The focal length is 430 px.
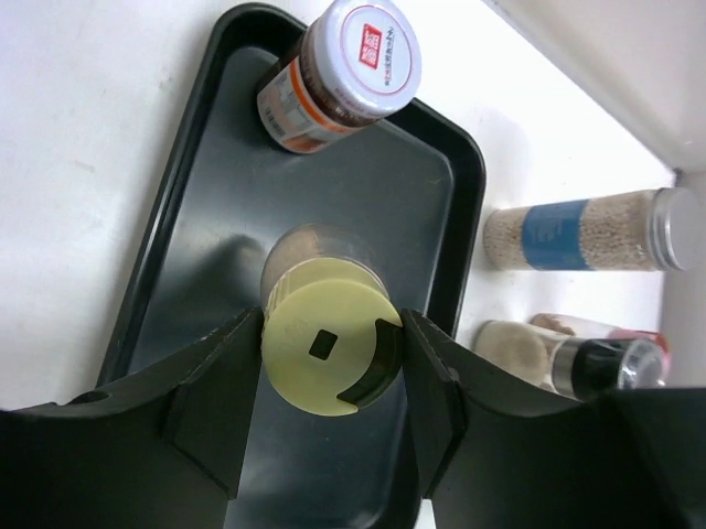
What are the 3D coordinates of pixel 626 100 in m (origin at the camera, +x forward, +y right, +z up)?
(0.522, 0.345, 0.209)

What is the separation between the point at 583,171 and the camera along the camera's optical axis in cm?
49.3

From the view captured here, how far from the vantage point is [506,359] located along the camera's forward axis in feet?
1.193

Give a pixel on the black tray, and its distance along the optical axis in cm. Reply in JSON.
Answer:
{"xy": [166, 258], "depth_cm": 25.2}

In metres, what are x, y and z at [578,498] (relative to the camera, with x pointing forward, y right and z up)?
(0.042, 0.023, -0.023)

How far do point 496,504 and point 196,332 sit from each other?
229 millimetres

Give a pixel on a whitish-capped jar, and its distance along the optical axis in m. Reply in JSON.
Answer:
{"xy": [359, 55], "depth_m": 0.211}

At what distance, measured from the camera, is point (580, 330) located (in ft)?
1.267

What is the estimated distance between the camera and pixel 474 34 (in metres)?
0.395

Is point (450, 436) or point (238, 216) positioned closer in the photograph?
point (450, 436)

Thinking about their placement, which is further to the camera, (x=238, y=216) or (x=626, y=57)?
(x=626, y=57)

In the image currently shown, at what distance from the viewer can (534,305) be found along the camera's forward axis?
44.2 centimetres

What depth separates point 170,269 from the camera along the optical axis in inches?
9.98

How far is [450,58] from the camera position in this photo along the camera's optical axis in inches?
14.89

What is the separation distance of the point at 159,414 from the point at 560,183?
0.495 m

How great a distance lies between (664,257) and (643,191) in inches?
1.93

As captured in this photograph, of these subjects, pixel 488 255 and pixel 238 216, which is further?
pixel 488 255

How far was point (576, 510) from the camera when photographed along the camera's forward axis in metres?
0.043

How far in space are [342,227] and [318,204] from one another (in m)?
0.026
